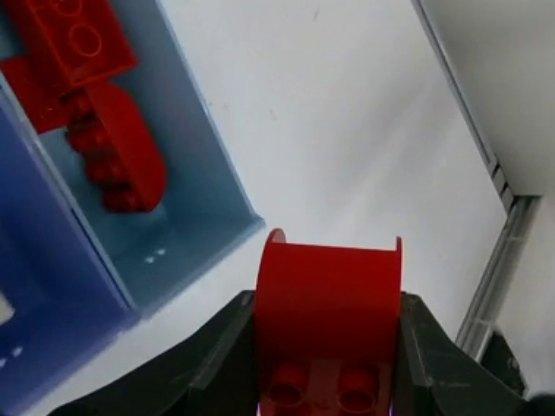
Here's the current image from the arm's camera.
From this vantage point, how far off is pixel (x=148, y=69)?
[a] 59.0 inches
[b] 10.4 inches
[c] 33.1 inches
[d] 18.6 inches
[b]
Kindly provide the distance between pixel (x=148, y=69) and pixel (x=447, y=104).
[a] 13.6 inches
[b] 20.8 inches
[a]
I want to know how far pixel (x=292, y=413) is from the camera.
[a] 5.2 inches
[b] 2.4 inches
[a]
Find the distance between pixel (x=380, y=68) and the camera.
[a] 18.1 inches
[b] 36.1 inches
[a]
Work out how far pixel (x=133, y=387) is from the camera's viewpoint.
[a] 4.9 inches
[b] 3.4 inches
[b]
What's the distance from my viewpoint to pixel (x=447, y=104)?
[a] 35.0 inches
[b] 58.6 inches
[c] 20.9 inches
[c]
